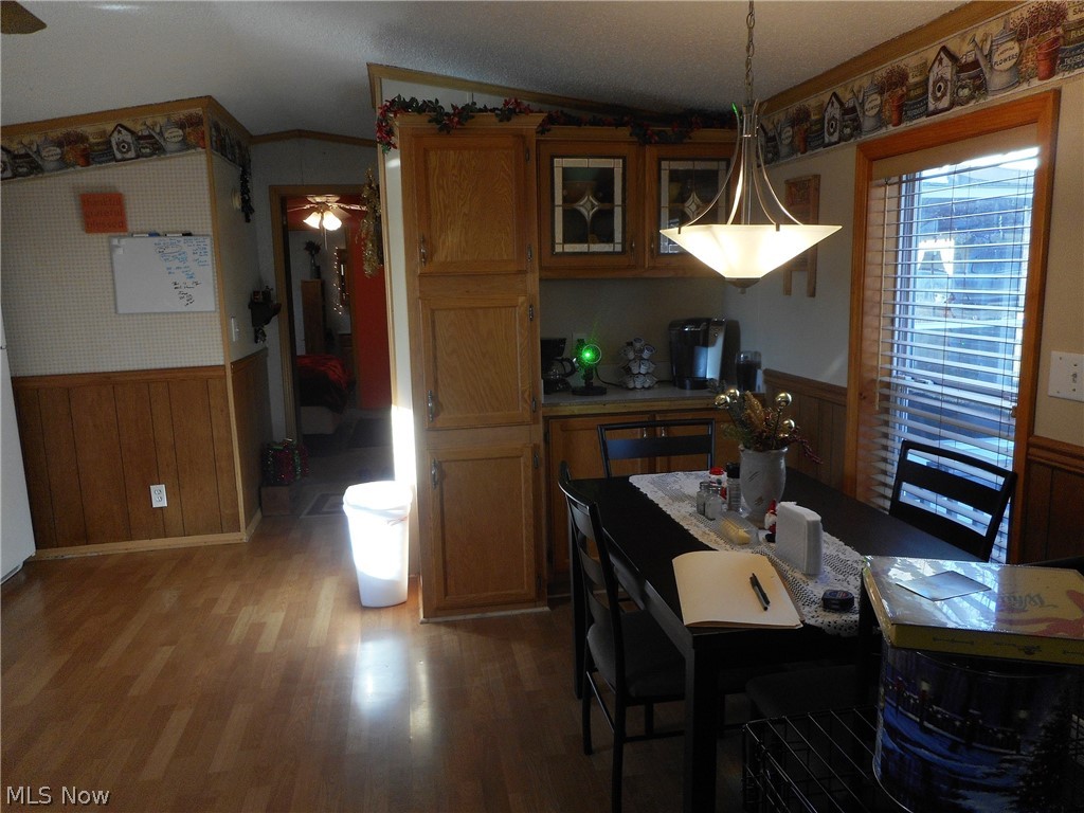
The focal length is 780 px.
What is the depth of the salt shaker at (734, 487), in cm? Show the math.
Opposite edges: (732, 462), (734, 512)
Actual size: about 14.2 cm
Size in the image = sqrt((734 - 732)^2 + (512 - 462)^2) = 50 px
Distance = focal length * actual size / size in the image = 780 * 14.2 / 50 = 221.5 cm
